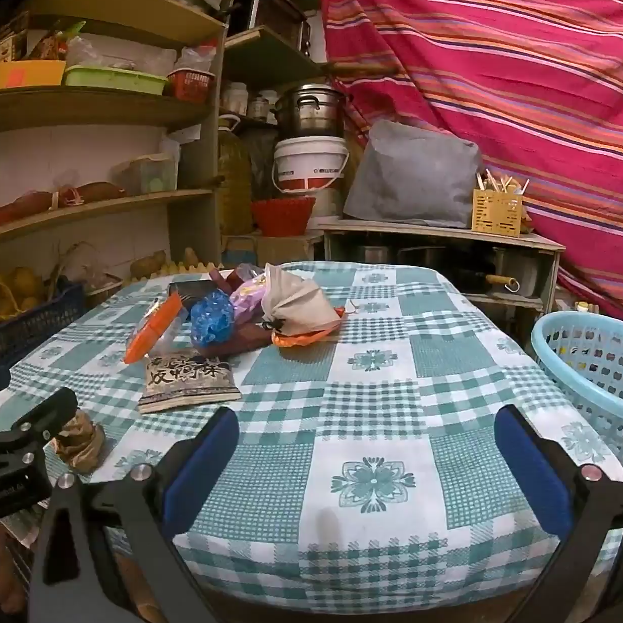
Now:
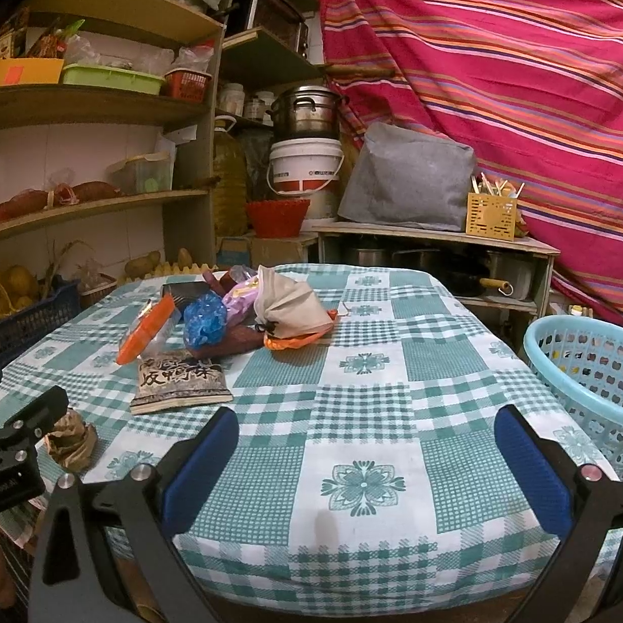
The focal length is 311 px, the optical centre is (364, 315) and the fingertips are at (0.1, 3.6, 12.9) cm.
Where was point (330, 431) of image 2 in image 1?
[339, 428]
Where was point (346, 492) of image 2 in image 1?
[356, 488]
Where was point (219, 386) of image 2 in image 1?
[227, 384]
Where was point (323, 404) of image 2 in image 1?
[332, 401]
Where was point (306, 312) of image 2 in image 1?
[313, 310]
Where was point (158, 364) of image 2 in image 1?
[165, 363]
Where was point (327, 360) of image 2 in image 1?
[335, 357]
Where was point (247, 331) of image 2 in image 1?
[255, 329]
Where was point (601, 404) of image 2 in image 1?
[608, 400]
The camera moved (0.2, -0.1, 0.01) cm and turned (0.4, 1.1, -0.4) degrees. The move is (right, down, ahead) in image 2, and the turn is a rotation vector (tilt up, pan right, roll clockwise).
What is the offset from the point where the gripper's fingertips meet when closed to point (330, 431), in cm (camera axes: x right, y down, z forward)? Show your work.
In image 1: (339, 428)
Lens distortion: small
With the camera's turn undone = (339, 428) rotated by (-0.4, -1.1, 0.4) degrees = (332, 430)
Parallax in x = 332 - 330 = 2 px, too small to triangulate
Estimated depth ≈ 21.0 cm
Right of the camera ≈ -2.5 cm
Down from the camera ≈ 8.2 cm
From the fingertips = (right, down, depth) - fingertips = (-2.5, 8.2, 21.0) - (0.1, 3.6, 12.9) = (-2.6, 4.6, 8.1) cm
If I closed now, would that point be between the fingertips? no
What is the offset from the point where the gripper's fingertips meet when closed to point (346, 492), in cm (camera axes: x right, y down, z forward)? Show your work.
In image 1: (356, 488)
Lens distortion: too large to triangulate
Estimated depth ≈ 16.0 cm
Right of the camera ≈ -1.1 cm
Down from the camera ≈ 10.3 cm
From the fingertips = (right, down, depth) - fingertips = (-1.1, 10.3, 16.0) - (0.1, 3.6, 12.9) = (-1.2, 6.7, 3.1) cm
If I closed now, would that point be between the fingertips? no
